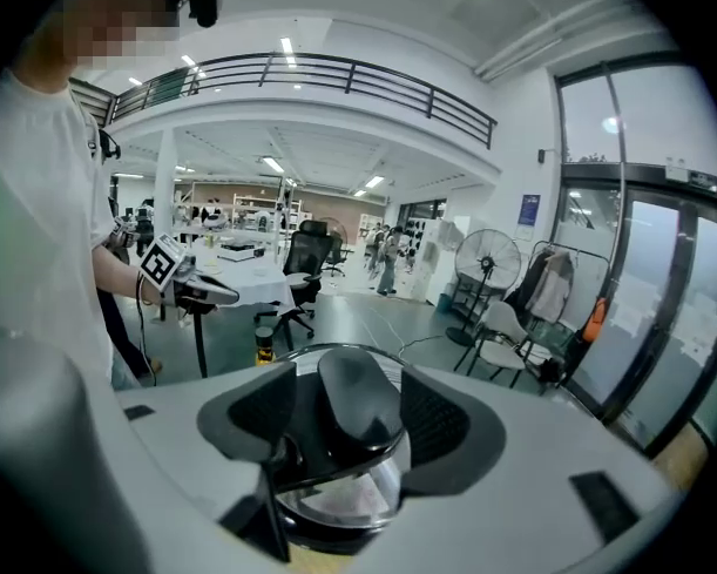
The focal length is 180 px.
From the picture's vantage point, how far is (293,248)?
187.9cm

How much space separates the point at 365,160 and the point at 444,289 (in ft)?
10.492

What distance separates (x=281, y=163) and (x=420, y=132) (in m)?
3.667

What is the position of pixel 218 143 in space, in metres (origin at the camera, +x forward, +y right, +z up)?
(2.540, -3.060, 3.142)

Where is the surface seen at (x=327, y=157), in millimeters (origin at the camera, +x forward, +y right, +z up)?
(3505, -688, 3004)

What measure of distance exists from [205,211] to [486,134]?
17.232 ft

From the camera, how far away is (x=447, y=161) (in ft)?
7.003

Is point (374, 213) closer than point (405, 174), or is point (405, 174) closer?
point (405, 174)

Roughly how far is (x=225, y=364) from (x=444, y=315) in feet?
9.991

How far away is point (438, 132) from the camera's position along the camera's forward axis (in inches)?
74.06

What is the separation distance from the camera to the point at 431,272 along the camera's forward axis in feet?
11.417

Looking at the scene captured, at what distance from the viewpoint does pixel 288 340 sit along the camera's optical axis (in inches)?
50.66

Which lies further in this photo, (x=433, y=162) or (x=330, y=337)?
(x=433, y=162)

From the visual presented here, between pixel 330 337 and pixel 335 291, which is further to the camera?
pixel 335 291

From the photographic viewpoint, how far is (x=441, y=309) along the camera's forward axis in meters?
2.933

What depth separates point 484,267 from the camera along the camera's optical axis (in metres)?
1.896

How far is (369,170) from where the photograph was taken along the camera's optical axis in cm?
378.7

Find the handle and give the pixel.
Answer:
[354, 411]
